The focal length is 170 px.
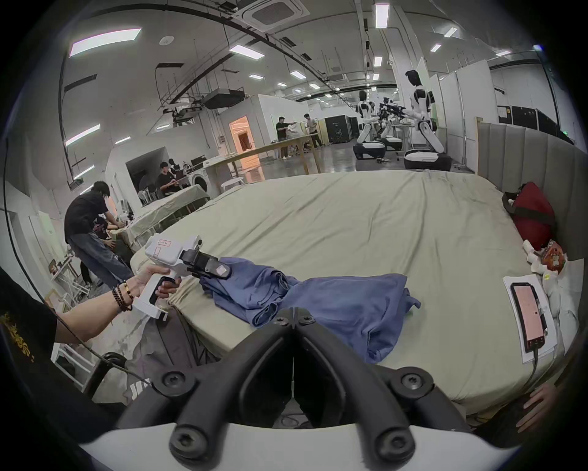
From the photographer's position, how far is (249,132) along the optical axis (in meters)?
6.551

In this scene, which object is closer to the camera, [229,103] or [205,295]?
[205,295]

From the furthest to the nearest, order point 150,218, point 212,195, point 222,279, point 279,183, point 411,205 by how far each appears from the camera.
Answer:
point 212,195 → point 150,218 → point 279,183 → point 411,205 → point 222,279

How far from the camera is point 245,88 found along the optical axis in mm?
5544

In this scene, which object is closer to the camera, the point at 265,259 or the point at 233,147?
the point at 265,259

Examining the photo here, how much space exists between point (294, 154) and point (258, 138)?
1.740 metres

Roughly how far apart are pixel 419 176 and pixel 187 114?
866.7 cm

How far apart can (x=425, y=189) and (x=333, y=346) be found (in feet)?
2.702

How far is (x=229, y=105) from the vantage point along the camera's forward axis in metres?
5.701

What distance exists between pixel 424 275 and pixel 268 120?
772.4 centimetres

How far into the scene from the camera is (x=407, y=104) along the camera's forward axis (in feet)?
11.251

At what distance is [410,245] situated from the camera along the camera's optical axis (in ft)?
1.220

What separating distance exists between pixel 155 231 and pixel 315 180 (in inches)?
70.75

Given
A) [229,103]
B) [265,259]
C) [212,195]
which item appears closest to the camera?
[265,259]

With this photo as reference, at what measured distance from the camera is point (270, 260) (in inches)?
17.94

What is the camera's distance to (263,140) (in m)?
6.549

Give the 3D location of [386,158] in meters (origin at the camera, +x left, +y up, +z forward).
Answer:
(-1.992, 1.668, 3.176)

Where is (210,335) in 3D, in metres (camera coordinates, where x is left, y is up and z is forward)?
(0.172, -0.204, 0.291)

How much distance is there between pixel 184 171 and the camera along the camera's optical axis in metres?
2.970

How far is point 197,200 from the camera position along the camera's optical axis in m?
2.077

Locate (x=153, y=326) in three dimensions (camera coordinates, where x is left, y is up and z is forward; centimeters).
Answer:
(34.4, -22.3, 29.4)

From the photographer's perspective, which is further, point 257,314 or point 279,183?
point 279,183

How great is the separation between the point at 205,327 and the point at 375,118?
13.102 feet
